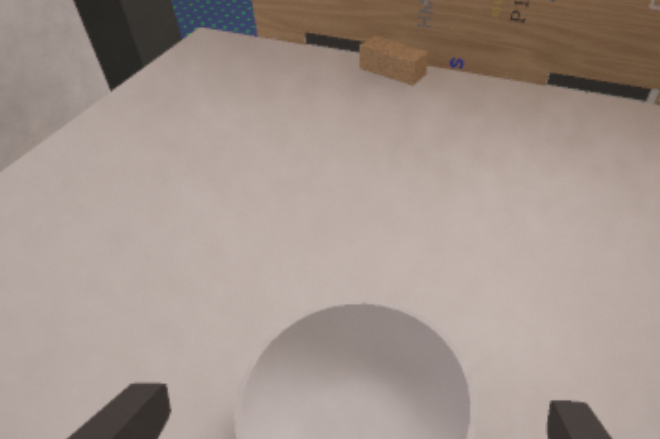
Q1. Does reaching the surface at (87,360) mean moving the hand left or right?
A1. left

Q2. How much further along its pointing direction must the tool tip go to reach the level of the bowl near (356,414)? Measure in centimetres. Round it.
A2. 12

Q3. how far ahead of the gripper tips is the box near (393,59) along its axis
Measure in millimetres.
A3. 421

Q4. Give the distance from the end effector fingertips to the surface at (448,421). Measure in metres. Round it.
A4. 0.15

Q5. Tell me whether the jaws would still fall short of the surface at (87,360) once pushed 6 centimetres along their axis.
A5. yes

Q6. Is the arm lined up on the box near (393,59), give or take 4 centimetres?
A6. no

